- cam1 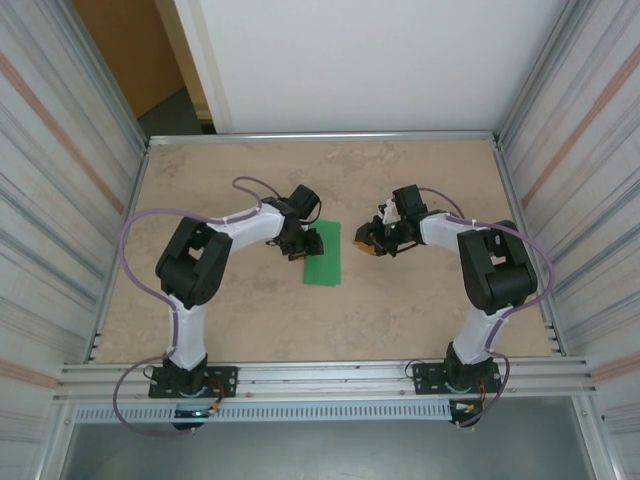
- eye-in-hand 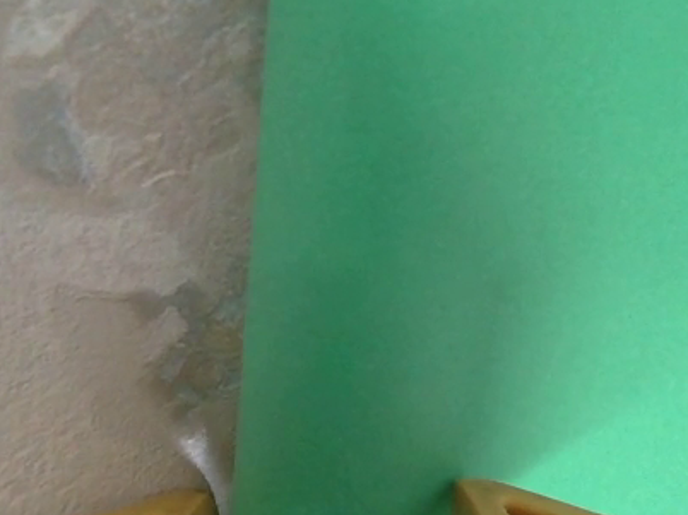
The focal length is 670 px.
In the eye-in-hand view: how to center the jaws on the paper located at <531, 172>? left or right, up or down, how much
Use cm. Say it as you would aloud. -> right: three centimetres and up: five centimetres
